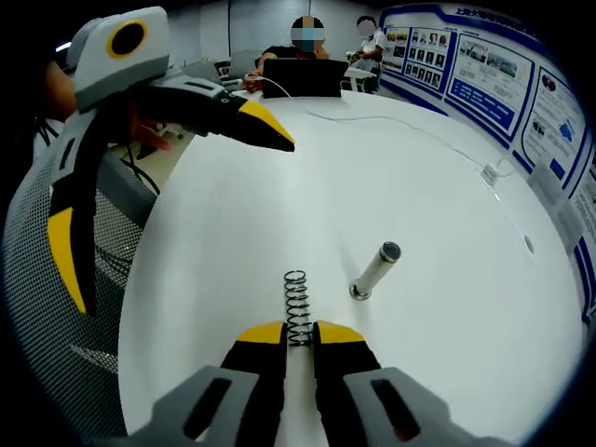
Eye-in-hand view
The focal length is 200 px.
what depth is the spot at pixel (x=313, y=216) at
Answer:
0.181 metres.
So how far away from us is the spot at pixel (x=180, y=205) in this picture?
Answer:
0.186 metres.
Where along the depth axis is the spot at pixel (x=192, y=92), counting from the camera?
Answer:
0.094 metres.
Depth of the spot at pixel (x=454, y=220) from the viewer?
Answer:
0.189 metres.
